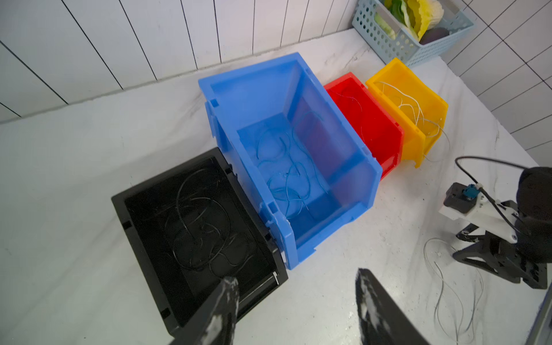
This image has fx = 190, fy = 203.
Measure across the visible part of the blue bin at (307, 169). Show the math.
True span: about 23.8 cm
Opposite edges: (248, 66), (340, 227)
Span in pixels = sqrt((340 - 248)^2 + (227 - 66)^2) = 185 px
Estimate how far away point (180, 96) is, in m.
0.343
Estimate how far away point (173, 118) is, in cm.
32.4
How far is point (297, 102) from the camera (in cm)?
31.6
